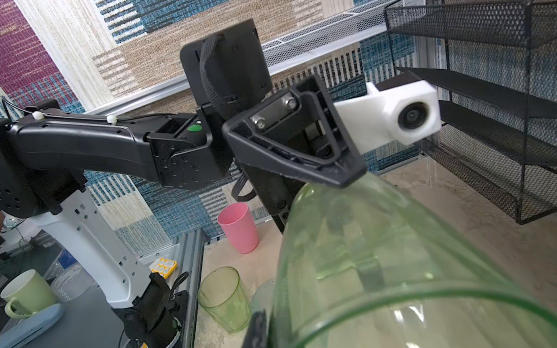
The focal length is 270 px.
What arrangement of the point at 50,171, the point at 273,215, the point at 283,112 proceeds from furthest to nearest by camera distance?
the point at 50,171
the point at 273,215
the point at 283,112

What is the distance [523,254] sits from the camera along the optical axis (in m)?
0.467

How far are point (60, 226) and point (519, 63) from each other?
799mm

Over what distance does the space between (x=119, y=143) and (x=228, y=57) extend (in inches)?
5.75

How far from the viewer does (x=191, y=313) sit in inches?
23.22

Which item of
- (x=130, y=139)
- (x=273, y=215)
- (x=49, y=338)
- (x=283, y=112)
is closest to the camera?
(x=283, y=112)

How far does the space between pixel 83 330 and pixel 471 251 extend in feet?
2.748

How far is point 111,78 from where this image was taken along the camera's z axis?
0.616 m

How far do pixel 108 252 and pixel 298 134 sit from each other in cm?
41.5

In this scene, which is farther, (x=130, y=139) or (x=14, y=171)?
(x=14, y=171)

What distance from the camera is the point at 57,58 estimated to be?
58.0 cm

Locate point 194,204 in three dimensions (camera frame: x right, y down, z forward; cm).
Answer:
(-25.0, 8.3, 80.1)

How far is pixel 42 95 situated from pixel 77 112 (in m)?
0.074

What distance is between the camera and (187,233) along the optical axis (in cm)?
83.7

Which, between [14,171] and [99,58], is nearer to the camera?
[14,171]

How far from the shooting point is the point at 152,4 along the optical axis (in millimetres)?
572

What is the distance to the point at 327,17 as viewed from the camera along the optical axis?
0.651 meters

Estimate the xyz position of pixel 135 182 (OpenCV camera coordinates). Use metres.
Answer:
(-0.395, 0.022, 0.740)

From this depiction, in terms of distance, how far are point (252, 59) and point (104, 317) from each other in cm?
71.9

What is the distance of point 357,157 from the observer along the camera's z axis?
0.128 metres

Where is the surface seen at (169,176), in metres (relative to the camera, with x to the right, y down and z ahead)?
(-0.113, 0.002, 0.277)

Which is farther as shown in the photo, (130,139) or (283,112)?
(130,139)

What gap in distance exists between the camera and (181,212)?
80.5cm
